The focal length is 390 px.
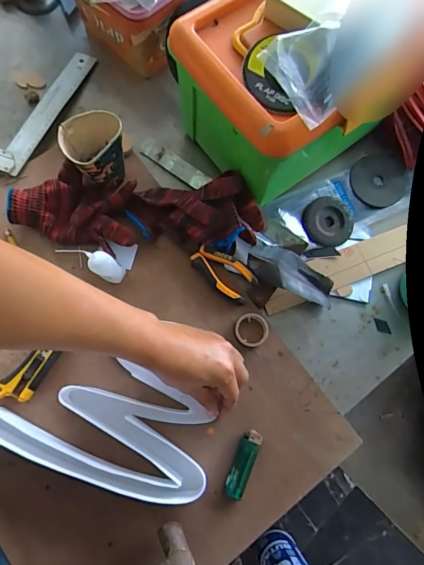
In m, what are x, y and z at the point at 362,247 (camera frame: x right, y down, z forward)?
(0.225, -0.052, 0.580)

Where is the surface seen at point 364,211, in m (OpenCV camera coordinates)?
(0.237, -0.110, 0.602)

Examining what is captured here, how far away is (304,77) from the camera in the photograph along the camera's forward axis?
0.429m

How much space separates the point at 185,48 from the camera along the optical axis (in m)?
0.441

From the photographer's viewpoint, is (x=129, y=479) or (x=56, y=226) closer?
(x=129, y=479)

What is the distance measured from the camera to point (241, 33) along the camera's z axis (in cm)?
44.6

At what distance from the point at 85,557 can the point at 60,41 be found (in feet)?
2.522

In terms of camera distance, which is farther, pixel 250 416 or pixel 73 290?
pixel 250 416

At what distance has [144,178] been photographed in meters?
0.591

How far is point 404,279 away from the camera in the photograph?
573 millimetres

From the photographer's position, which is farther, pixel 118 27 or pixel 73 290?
pixel 118 27

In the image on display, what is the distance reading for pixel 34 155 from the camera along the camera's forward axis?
1.895 ft

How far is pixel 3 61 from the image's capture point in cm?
64.5

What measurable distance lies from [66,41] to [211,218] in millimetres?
428

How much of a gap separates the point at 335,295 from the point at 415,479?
90.0cm

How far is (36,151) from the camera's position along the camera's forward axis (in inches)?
22.80

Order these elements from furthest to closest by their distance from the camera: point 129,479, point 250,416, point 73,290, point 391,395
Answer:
point 391,395
point 250,416
point 129,479
point 73,290

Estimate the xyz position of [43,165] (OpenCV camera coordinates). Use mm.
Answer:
(-248, -172, 572)

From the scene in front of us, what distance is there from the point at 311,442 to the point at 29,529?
1.178ft

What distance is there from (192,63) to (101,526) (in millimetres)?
552

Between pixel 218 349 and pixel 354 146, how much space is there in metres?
0.416

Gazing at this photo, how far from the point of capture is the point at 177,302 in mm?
540

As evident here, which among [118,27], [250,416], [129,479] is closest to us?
[129,479]
